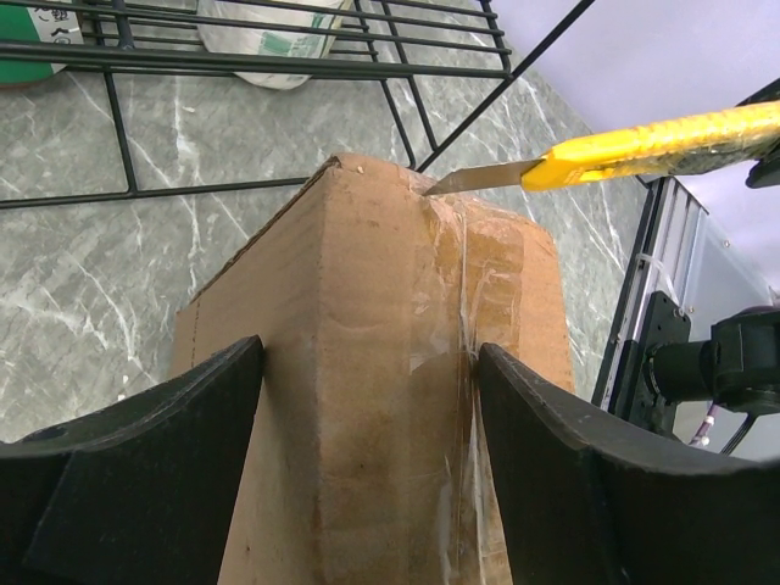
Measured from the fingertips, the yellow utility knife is 11.0cm away.
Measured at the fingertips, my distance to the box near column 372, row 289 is 2.9cm.
